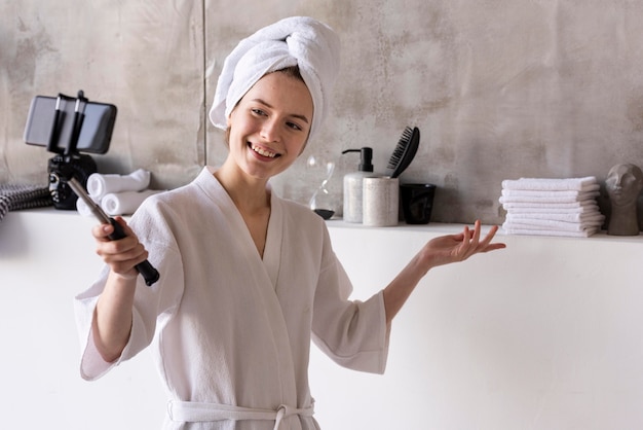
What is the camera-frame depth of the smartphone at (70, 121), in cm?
164.7
